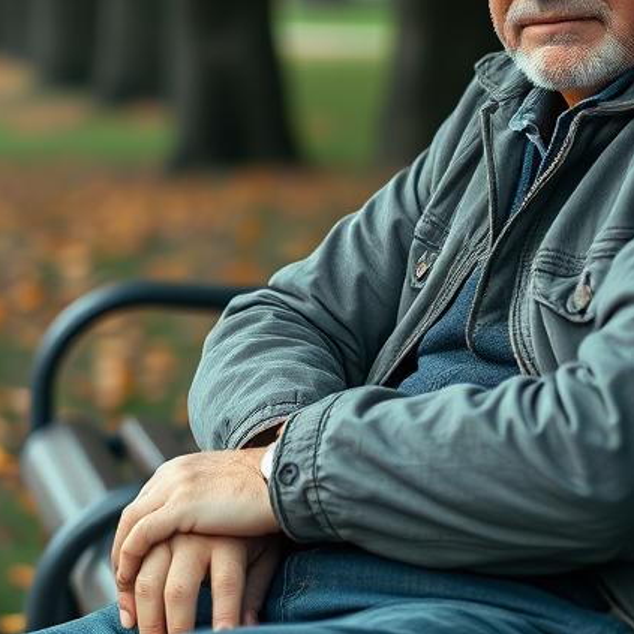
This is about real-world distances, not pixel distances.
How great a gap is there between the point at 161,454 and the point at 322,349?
91 cm

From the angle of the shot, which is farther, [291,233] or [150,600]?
[291,233]

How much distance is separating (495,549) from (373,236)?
80 cm

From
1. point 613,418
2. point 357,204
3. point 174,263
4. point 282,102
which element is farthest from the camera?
point 282,102

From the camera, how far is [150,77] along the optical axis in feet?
72.6

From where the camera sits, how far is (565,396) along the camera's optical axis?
240 centimetres

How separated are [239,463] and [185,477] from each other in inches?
2.5

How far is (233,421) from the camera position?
117 inches

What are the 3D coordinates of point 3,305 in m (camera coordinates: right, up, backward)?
(-1.33, 0.05, -10.13)

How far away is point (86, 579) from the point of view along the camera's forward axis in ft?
12.1

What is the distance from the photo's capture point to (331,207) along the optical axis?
1312 cm

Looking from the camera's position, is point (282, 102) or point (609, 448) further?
point (282, 102)

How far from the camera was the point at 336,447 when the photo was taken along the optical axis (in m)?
2.57

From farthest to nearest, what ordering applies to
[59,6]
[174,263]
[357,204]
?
[59,6] → [357,204] → [174,263]

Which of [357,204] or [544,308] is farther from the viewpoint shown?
[357,204]

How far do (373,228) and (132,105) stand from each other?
19021mm

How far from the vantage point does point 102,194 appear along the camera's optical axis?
1461cm

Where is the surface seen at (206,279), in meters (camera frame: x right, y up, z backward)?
(-0.50, 0.17, -10.61)

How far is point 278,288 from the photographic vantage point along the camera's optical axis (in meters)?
3.26

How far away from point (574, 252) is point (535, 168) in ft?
0.66

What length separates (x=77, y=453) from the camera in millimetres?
4200

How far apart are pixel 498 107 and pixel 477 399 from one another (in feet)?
1.81

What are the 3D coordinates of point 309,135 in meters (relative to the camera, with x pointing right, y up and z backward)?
(-0.06, 1.45, -18.95)
